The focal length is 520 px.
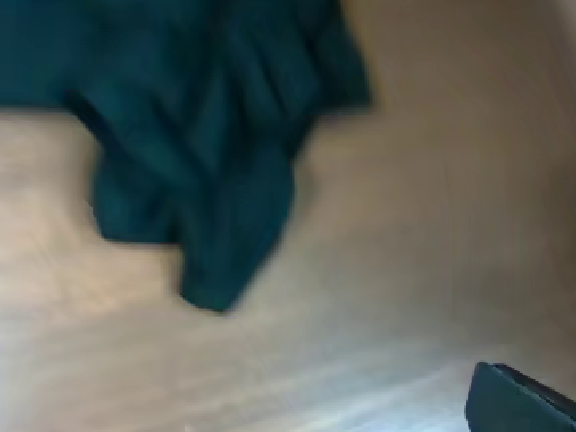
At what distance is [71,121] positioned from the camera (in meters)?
0.369

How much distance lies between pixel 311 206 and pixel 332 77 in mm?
99

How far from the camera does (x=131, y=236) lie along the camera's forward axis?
344mm

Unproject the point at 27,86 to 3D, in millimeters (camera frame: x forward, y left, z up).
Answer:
(337, 180, 89)

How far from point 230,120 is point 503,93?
10.13 inches

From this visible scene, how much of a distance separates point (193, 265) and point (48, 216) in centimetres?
11.3

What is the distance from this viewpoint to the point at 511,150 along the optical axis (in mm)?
456

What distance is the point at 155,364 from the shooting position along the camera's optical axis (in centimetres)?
35.3

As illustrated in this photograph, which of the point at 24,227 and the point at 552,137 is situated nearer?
the point at 24,227

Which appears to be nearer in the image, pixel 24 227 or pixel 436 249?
pixel 24 227

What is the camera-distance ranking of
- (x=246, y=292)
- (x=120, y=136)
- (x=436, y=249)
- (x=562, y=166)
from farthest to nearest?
(x=562, y=166)
(x=436, y=249)
(x=246, y=292)
(x=120, y=136)

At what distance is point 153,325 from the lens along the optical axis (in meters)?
0.357

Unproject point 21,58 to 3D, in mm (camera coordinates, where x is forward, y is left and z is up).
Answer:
(344, 189, 112)

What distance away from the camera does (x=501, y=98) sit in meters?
0.465

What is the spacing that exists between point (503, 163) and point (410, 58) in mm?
117

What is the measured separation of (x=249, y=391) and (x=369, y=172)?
190 millimetres

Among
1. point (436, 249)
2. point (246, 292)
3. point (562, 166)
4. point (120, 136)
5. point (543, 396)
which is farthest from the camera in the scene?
point (562, 166)

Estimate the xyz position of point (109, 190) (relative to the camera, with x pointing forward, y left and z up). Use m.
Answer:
(0.329, 0.117, 0.017)

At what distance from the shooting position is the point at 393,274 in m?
0.408

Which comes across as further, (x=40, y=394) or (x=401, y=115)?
(x=401, y=115)

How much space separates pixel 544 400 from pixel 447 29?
1.448 feet

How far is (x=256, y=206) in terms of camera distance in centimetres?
36.0

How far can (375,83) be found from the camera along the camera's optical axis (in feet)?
1.437
